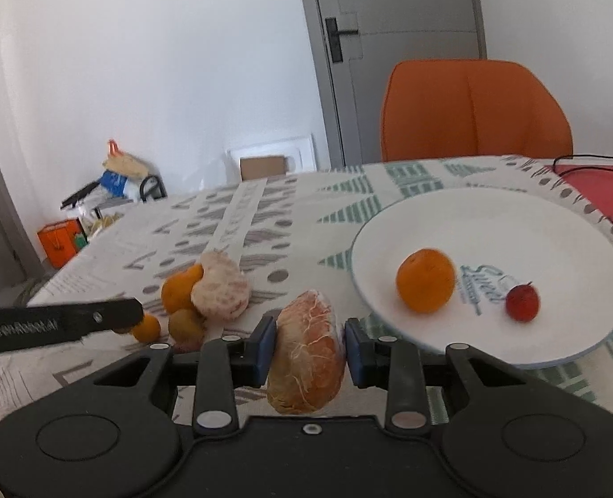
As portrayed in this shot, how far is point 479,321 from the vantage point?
0.629ft

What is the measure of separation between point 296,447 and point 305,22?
1698 millimetres

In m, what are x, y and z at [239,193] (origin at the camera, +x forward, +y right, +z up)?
(0.482, -0.099, 0.082)

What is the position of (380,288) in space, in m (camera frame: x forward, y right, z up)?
(0.210, 0.047, -0.025)

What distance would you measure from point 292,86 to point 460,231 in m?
1.483

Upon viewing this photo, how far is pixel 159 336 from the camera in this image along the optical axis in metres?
0.240

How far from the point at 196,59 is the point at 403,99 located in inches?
51.70

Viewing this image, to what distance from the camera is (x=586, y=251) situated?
18.7 centimetres

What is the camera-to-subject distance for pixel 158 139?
5.547ft

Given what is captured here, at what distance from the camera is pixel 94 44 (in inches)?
54.59

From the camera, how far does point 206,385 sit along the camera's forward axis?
6.9 centimetres

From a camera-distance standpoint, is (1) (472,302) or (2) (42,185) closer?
(1) (472,302)

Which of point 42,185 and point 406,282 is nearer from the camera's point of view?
point 406,282

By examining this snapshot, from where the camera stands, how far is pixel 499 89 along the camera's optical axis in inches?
24.18

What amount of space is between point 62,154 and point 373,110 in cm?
201.3

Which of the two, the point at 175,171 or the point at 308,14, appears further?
the point at 175,171

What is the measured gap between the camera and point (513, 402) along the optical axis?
0.179 feet
